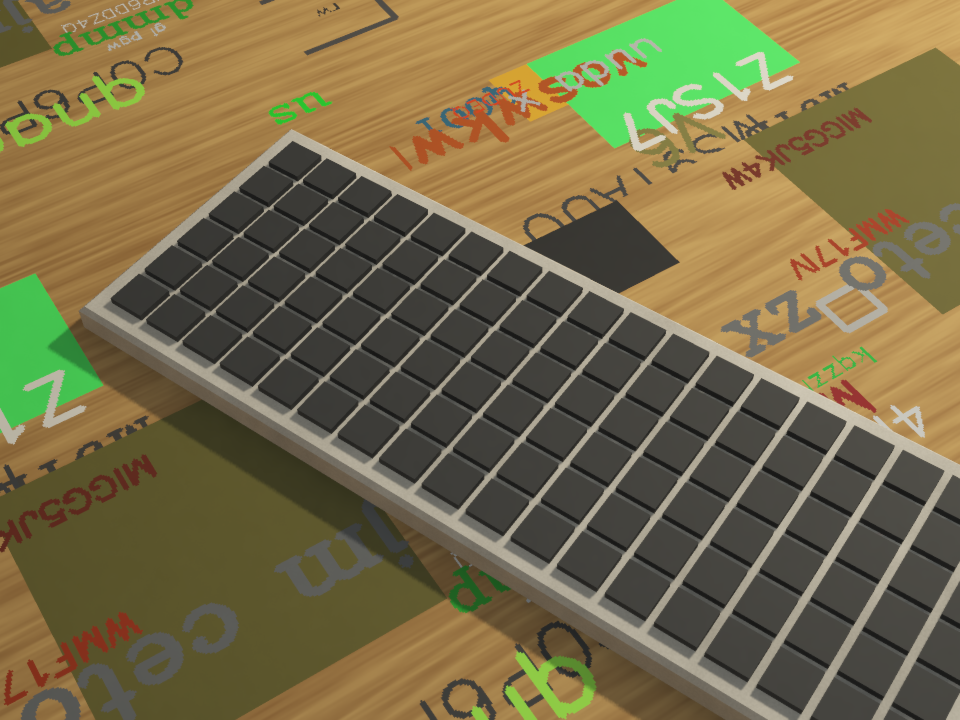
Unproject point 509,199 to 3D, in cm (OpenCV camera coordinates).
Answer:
(1.3, -7.0, 60.1)

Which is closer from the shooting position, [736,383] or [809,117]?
[736,383]

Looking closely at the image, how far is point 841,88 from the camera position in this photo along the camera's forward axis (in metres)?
0.647

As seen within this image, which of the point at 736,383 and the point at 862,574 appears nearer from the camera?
the point at 862,574

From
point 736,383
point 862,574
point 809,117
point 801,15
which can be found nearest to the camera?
point 862,574

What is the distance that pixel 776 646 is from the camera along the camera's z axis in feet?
1.481

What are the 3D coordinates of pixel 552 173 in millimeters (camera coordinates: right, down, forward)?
(32, -82, 611)

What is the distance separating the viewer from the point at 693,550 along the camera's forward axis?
472mm

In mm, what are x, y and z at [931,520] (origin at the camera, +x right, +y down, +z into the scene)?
(156, 55, 478)

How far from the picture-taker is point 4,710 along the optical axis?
0.452 meters

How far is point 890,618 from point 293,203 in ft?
0.942

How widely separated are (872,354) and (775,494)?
0.094m

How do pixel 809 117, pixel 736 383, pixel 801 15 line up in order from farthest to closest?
pixel 801 15 > pixel 809 117 > pixel 736 383

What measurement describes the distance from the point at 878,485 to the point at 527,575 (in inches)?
5.14

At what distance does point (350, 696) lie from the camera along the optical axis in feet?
1.494

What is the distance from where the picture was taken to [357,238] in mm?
563

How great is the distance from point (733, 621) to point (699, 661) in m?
0.018

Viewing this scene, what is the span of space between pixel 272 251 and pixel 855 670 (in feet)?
0.907

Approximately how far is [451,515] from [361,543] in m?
0.035

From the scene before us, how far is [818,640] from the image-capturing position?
1.474 feet

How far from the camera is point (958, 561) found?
1.535 feet

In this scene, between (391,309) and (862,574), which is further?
(391,309)

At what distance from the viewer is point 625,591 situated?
0.461 metres
